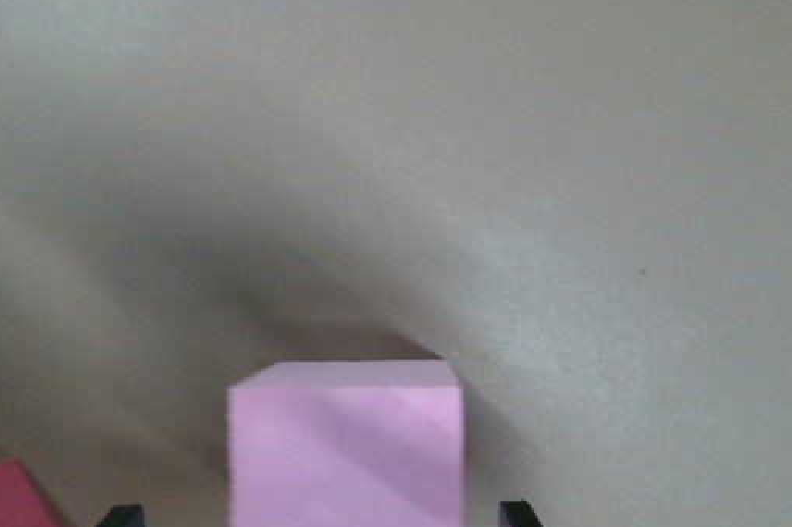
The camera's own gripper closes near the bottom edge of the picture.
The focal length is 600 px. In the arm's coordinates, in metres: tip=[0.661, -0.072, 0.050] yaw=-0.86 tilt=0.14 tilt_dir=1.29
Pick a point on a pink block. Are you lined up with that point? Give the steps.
Pink block: at (345, 448)
Where the gripper would land: (324, 510)
Offset right in the image ≈ 0.006 m
Offset up in the image ≈ 0.017 m
Image right, in the arm's axes = (cos(yaw), sin(yaw)) = (cos(-0.86), sin(-0.86)) = (0.652, -0.758)
Image up, in the arm's axes = (-sin(yaw), cos(yaw)) = (0.758, 0.652)
Move = offset right × image right + offset up × image up = 0.006 × (0.652, -0.758) + 0.017 × (0.758, 0.652) = (0.017, 0.007) m
Target = tip + move = (0.661, -0.072) + (0.017, 0.007) = (0.678, -0.065) m
Distance to move = √(0.017² + 0.007²) = 0.018 m
Lined up (within 0.02 m)? 0.018 < 0.02, so yes
